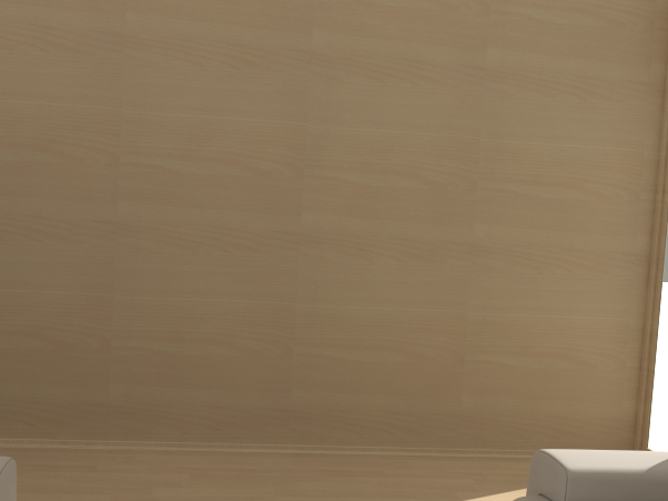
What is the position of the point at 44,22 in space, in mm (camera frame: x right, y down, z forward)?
(-1518, -1193, 5270)

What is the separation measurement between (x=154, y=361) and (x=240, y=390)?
1.63ft

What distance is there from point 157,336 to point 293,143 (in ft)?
4.26

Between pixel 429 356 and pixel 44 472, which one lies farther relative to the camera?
pixel 429 356

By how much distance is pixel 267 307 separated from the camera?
18.1 feet

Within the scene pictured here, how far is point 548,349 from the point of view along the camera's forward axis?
5.76m

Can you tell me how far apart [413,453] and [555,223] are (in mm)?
1573

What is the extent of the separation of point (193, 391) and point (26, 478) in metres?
1.05

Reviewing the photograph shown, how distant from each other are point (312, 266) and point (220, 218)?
576mm

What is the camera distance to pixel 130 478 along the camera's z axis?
4860 millimetres

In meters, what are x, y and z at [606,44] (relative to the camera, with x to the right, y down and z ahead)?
(1.58, -1.19, 5.71)

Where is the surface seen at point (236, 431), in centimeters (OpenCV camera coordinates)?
(-55, 102, 552)

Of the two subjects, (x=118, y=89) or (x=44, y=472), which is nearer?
(x=44, y=472)

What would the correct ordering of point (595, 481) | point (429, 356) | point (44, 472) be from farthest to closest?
point (429, 356) → point (44, 472) → point (595, 481)

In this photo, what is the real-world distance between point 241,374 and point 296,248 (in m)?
0.77

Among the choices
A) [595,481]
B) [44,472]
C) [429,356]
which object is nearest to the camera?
[595,481]

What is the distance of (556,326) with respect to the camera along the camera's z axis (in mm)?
5754

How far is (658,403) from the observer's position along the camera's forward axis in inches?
223

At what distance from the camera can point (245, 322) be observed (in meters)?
5.49

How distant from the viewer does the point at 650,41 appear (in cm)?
575

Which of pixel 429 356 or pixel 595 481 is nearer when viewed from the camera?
pixel 595 481

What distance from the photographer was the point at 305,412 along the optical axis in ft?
18.3

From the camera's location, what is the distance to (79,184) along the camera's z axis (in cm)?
533
